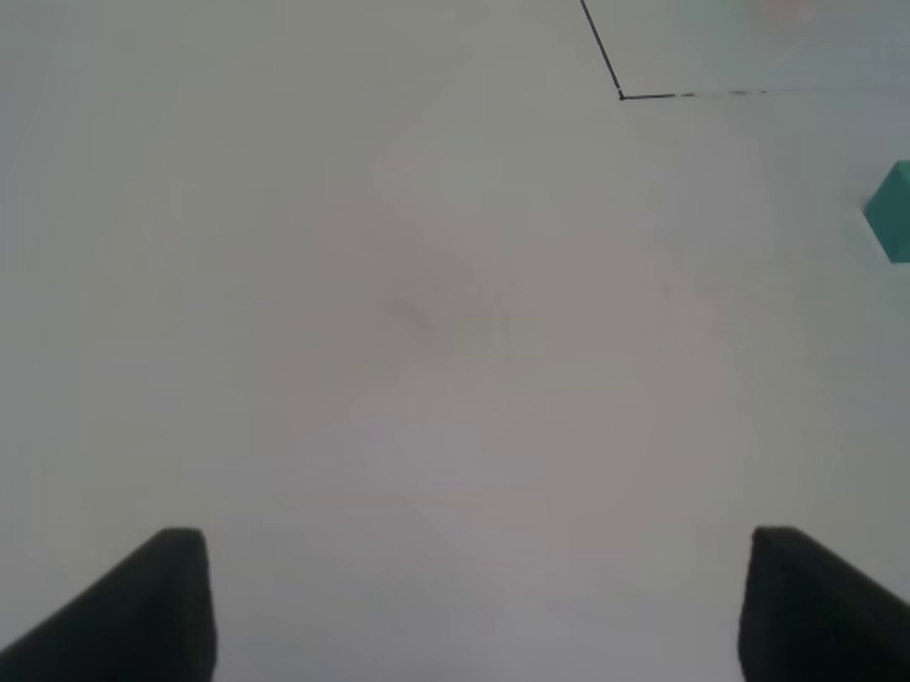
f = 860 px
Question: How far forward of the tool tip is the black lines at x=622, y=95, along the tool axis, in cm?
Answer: Roughly 44.0 centimeters.

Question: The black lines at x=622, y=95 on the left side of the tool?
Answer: no

